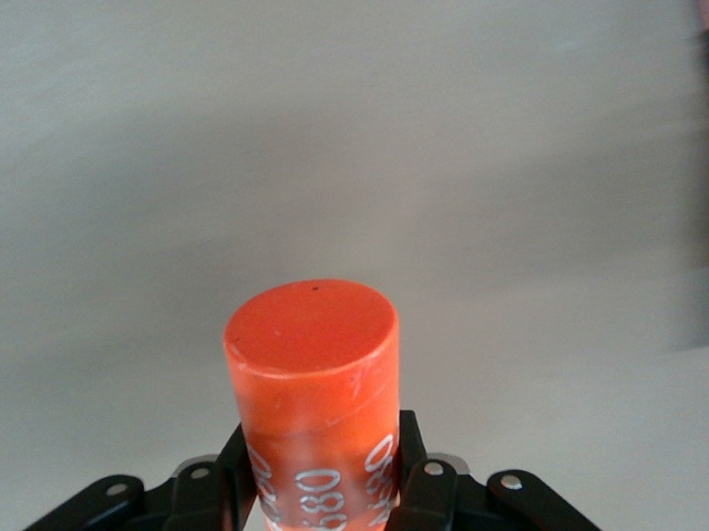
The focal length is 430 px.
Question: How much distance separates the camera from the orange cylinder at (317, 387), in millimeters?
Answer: approximately 96 mm

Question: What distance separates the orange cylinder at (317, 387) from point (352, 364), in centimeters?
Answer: approximately 0.9 cm

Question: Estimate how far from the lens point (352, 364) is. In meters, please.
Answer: approximately 0.098 m

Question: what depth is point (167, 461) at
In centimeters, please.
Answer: approximately 35.9 cm

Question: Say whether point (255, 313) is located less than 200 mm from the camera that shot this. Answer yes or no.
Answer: yes

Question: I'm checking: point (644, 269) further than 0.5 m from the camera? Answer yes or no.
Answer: no

